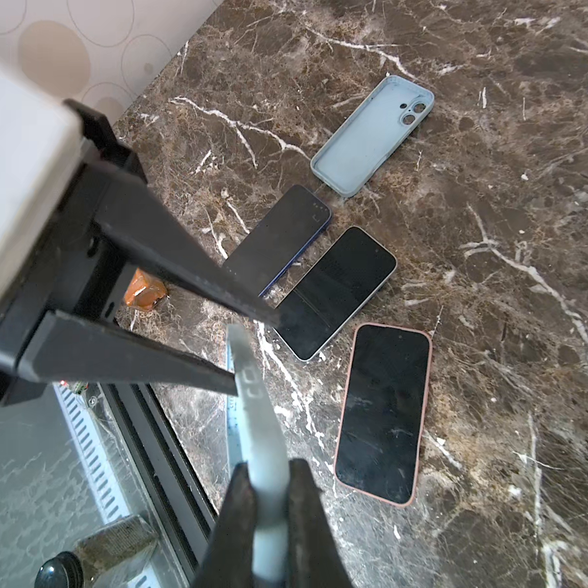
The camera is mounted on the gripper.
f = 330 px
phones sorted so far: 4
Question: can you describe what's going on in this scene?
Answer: a gripper is holding something thin and pale blue above a brown counter with white veins. a few phones with dark screens are lying on the counter, along with an empty light blue phone case. off to the left there's a glass-like surface with a black-capped jar near the bottom.

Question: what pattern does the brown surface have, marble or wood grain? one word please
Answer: marble

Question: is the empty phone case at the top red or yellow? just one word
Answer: blue

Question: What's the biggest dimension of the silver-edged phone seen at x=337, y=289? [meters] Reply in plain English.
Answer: The longest measurement of the silver-edged phone seen at x=337, y=289 is around 0.146 m.

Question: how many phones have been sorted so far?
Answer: 4 phones have been sorted so far.

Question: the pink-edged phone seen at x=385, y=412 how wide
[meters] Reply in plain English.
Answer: Width-wise, the pink-edged phone seen at x=385, y=412 comes in at 0.074 m.

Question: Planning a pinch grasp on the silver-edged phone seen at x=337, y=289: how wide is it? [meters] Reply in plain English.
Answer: Side to side, the width of the silver-edged phone seen at x=337, y=289 is about 0.070 m.

